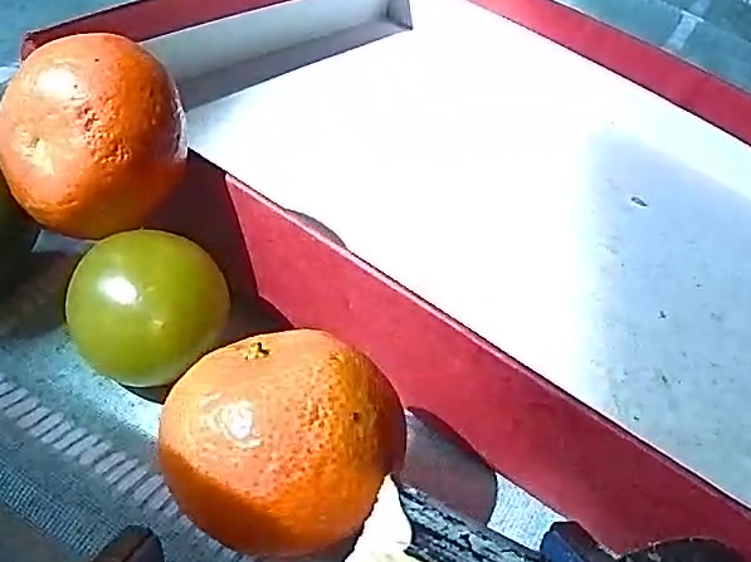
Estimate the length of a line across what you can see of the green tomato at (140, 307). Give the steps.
Actual size: about 3.4 cm
Edge pixels: (80, 358), (206, 252)
Size in pixels = sqrt((206 - 80)^2 + (358 - 252)^2) = 165 px
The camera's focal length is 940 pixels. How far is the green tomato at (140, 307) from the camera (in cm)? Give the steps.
Depth = focal length * actual size / size in pixels = 940 * 3.4 / 165 = 19.4 cm
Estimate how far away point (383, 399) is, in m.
0.164
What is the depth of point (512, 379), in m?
0.177
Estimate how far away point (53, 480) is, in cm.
17.6
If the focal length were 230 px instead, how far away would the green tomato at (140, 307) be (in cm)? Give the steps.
Depth = focal length * actual size / size in pixels = 230 * 3.4 / 165 = 4.7 cm
